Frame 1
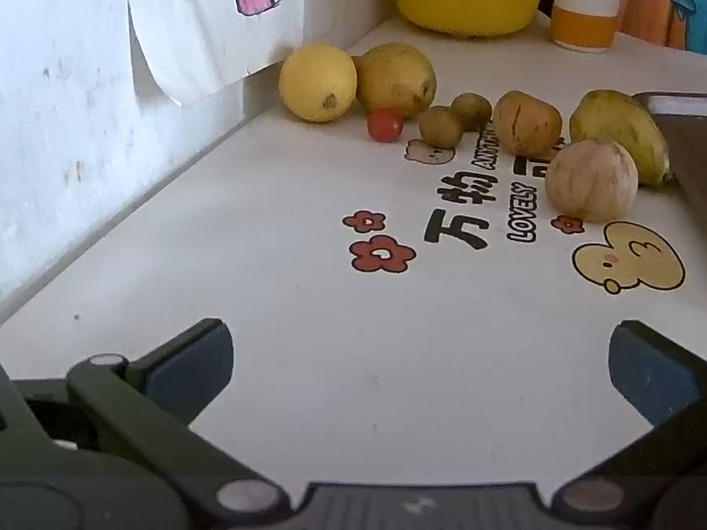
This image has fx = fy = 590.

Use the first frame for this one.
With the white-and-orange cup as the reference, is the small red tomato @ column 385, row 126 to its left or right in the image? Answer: left
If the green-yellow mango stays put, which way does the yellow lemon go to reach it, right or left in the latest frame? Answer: right
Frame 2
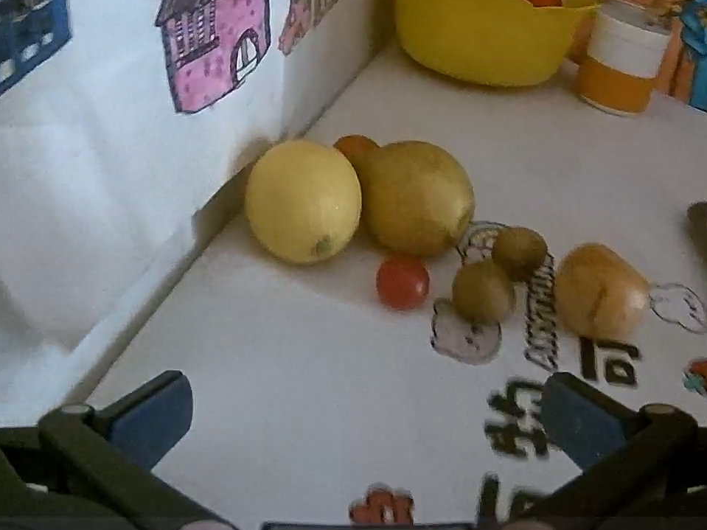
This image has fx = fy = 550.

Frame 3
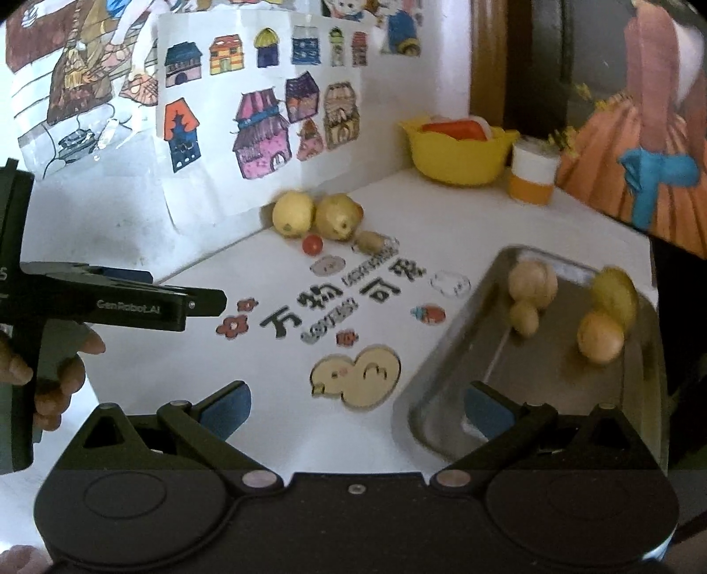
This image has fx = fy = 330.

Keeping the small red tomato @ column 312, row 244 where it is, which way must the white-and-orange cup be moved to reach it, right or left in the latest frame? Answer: left
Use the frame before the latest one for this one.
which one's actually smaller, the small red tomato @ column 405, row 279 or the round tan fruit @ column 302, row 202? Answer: small red tomato
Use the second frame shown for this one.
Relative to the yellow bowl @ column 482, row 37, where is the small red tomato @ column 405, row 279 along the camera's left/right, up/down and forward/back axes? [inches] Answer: left: 3.2 / down: 7.5 / back: 7.4
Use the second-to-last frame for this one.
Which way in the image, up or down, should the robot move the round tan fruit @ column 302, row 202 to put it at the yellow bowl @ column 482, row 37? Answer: up
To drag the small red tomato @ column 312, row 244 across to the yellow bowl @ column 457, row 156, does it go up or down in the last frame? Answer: up
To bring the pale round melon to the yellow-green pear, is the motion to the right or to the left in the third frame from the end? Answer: left
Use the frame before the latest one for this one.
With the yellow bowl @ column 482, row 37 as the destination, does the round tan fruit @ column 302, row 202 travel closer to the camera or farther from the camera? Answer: farther
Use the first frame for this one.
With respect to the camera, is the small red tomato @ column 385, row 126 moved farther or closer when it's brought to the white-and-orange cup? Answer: farther
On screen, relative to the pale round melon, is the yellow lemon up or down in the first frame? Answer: up
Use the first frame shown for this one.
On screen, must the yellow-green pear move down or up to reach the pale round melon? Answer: down
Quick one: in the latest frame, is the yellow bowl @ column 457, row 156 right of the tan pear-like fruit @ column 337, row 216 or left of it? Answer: right
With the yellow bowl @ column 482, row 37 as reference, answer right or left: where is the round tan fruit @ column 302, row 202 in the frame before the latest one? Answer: left
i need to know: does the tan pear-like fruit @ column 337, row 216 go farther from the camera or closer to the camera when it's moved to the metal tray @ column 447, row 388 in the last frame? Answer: closer
